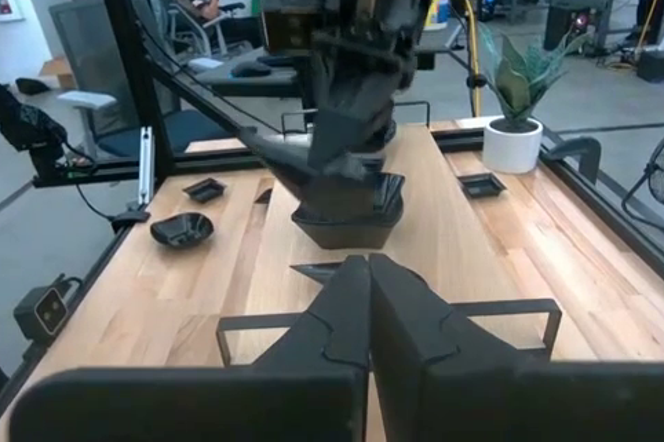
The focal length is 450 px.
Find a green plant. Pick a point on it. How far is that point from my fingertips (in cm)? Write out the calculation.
Where the fingertips would meet: pixel (369, 274), depth ≈ 10.9 cm
Green plant: pixel (520, 75), depth ≈ 69.5 cm
Ahead = object depth − fingertip depth = 69.5 − 10.9 = 58.6 cm
Right of the fingertips ≈ 29.3 cm
Down from the fingertips ≈ -21.1 cm
Straight-line distance = √(ahead² + right² + down²) = √(58.6² + 29.3² + (-21.1)²) = 68.8 cm
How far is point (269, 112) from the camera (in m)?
1.338
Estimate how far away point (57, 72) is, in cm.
473.8
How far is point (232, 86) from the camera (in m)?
1.299
